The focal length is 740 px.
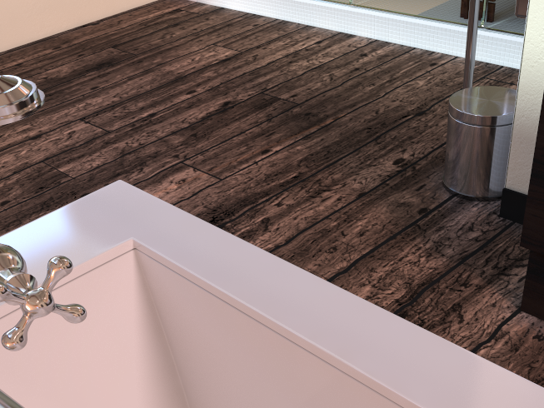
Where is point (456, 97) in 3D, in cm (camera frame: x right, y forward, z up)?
(53, 214, 31)

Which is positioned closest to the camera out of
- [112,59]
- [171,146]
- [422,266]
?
[422,266]

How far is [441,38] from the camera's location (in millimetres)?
3210

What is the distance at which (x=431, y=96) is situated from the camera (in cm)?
286

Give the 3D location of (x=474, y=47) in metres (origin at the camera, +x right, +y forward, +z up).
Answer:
(0.60, 2.25, 0.47)

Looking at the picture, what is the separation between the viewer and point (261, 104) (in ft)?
9.60

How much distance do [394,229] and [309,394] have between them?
135 cm

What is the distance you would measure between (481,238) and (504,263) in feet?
0.40

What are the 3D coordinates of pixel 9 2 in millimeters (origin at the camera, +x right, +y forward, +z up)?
(-1326, 3719, 1020)

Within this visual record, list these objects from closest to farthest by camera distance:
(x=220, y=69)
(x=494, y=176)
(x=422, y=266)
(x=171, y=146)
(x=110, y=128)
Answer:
(x=422, y=266), (x=494, y=176), (x=171, y=146), (x=110, y=128), (x=220, y=69)

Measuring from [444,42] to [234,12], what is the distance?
4.22 ft

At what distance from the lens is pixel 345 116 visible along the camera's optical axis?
9.08 ft

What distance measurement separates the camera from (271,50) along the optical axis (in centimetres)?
346

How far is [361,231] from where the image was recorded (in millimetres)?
2101

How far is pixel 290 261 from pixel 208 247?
44.3 inches

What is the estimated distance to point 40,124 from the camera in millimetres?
2933

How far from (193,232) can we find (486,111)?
4.43 ft

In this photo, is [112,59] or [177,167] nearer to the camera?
[177,167]

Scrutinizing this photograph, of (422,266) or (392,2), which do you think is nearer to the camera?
(422,266)

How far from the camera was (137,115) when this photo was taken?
9.62ft

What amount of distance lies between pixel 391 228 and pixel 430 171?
35 centimetres

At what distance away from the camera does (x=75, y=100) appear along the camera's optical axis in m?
3.12

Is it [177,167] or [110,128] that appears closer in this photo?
[177,167]
